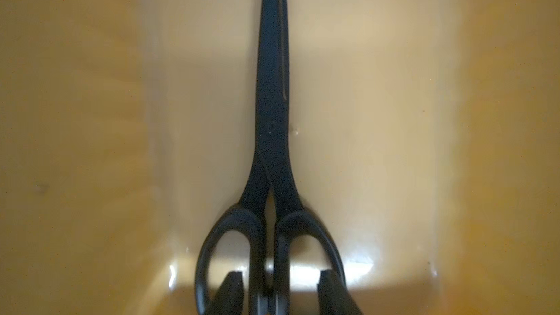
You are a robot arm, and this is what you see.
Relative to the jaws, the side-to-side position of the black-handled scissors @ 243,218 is 1.7 centimetres left.
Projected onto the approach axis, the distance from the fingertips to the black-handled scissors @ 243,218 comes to 1.6 centimetres.
